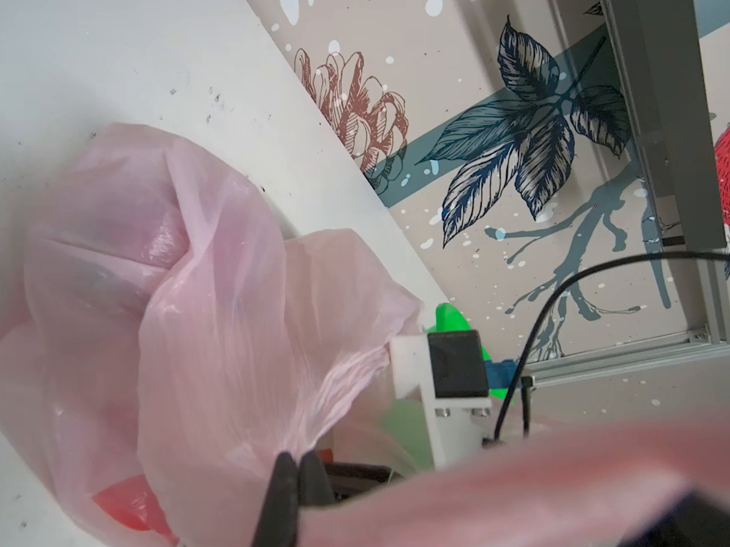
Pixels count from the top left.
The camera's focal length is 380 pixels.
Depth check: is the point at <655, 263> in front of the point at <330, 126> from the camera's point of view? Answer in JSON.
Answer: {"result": false}
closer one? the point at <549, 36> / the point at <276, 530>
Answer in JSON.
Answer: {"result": "point at <276, 530>"}
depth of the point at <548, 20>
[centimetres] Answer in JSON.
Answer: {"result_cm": 54.7}
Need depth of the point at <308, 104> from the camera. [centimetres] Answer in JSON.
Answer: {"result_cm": 56.7}
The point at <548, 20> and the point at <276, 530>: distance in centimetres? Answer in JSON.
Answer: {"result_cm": 64.9}
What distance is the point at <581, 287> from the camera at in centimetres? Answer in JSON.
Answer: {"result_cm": 87.3}
